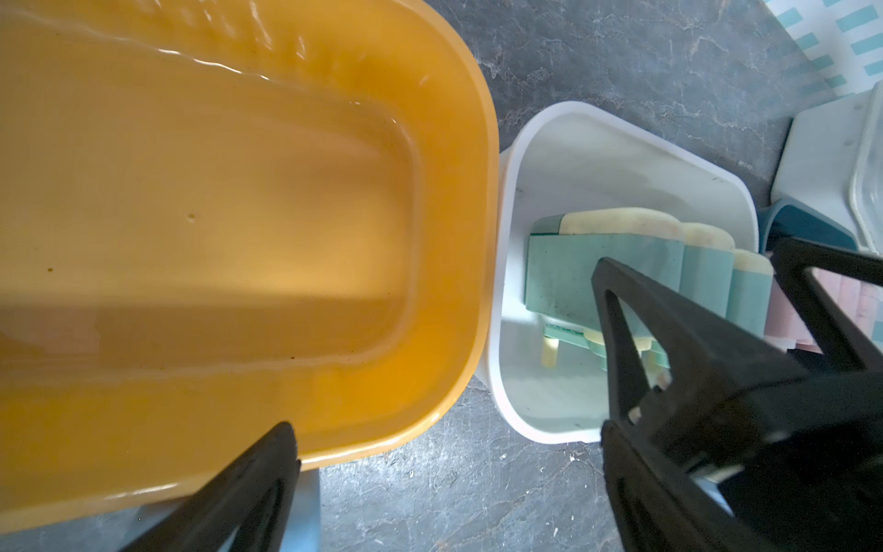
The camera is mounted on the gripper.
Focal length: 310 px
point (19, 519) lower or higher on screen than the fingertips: lower
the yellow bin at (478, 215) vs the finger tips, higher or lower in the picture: higher
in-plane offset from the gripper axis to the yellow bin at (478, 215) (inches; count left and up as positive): [-1, 2]
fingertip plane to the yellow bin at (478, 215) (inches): 3
